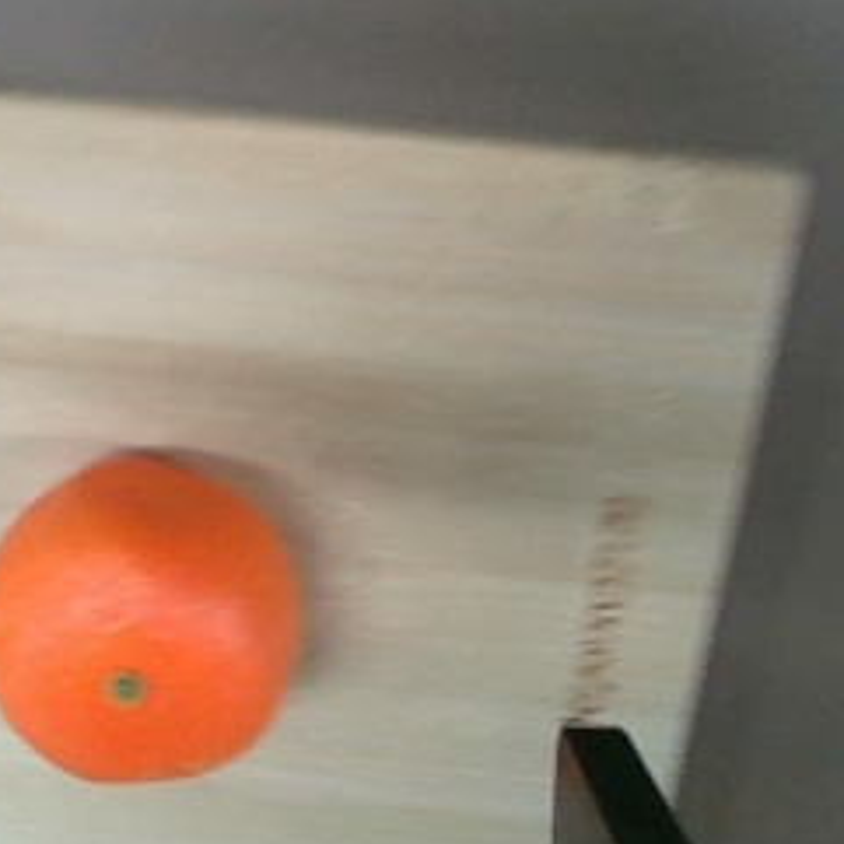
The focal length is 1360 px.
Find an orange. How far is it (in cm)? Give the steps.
Position in the image: (141, 597)
Edge pixels: (140, 453), (140, 779)
Size in the image = 779 − 453 = 326 px
Real size ≈ 7.4 cm
Depth = focal length × real size / size in the image = 1360 × 7.4 / 326 = 30.9 cm
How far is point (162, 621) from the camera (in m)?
0.292
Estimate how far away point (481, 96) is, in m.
0.317
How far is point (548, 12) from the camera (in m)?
0.310
